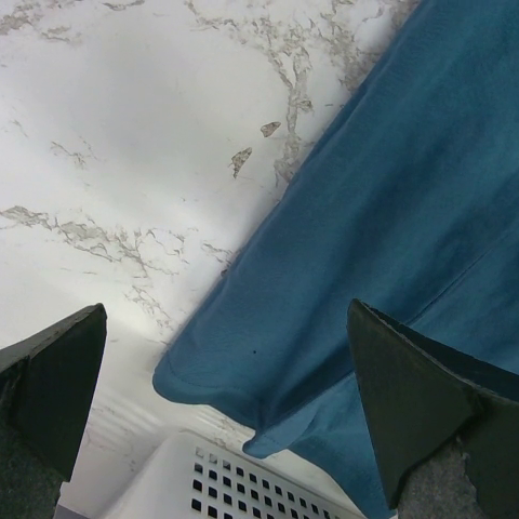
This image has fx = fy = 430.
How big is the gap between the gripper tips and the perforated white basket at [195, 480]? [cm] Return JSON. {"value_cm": 15.4}
